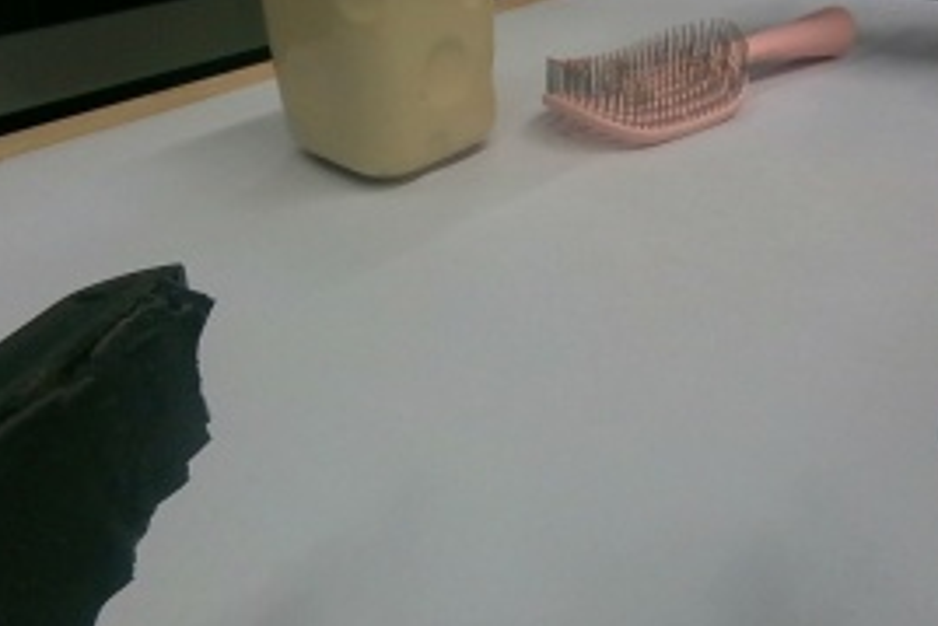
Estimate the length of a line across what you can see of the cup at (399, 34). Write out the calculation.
Physical span ≈ 9.8 cm
Edge pixels: (272, 44), (492, 27)
Span in the image = √((492 − 272)² + (44 − 27)²) = 221 px
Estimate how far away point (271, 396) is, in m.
0.227
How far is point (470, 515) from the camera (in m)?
0.189
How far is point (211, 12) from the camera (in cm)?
178.8
